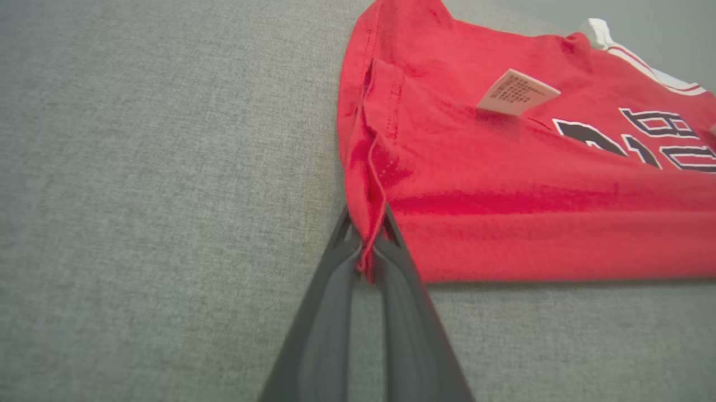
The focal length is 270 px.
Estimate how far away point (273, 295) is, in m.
0.098
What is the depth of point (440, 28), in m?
0.207
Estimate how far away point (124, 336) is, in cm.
8.3
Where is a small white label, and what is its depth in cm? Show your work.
Pixel: (517, 92)
Edges: (511, 115), (529, 76)
Span in pixels = sqrt((529 - 511)^2 + (115 - 76)^2) = 43 px
True span ≈ 2.3 cm
Depth = focal length * true span / span in pixels = 270 * 2.3 / 43 = 14.4 cm
